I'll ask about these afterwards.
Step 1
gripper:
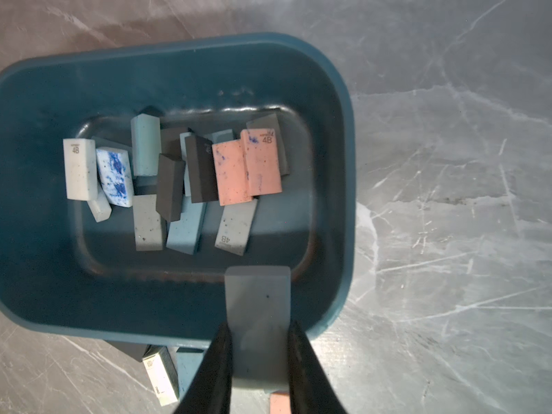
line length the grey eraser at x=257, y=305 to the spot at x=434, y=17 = 0.225 meters.
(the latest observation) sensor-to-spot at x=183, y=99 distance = 0.178 meters.
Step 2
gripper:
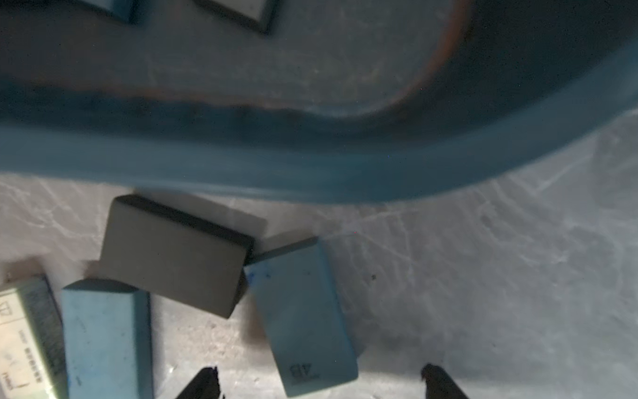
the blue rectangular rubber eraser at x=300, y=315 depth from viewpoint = 0.099 meters.
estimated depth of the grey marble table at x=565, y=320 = 0.104 meters.
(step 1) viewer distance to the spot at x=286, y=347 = 0.089 meters.
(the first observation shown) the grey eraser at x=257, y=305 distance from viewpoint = 0.088 meters.
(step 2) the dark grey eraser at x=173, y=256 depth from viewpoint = 0.100 meters.
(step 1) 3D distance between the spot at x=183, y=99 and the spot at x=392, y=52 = 0.165 meters.
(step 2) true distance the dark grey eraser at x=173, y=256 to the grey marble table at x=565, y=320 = 0.130 meters.
